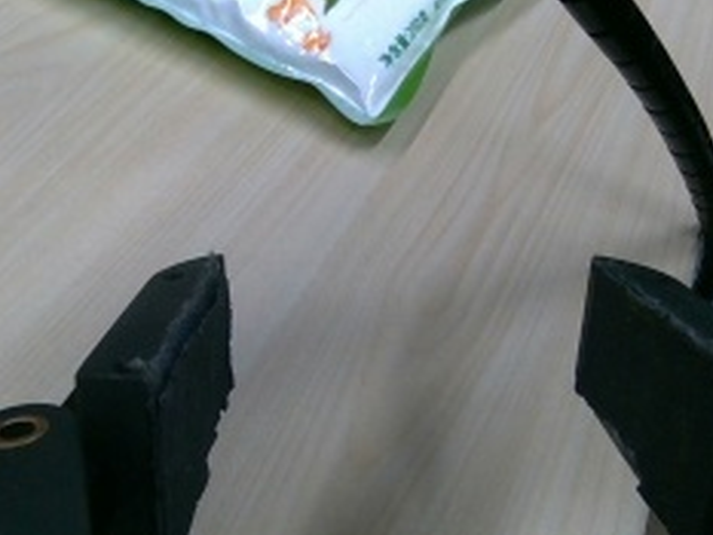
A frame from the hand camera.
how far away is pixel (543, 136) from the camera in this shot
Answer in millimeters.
250 millimeters

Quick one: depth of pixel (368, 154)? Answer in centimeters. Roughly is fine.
23 centimeters

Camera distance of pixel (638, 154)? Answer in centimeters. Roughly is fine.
25 centimeters

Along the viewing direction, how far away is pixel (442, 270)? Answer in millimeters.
205 millimeters

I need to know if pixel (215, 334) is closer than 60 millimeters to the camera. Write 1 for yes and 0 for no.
0

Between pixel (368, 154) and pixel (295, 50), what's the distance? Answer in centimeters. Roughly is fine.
5 centimeters

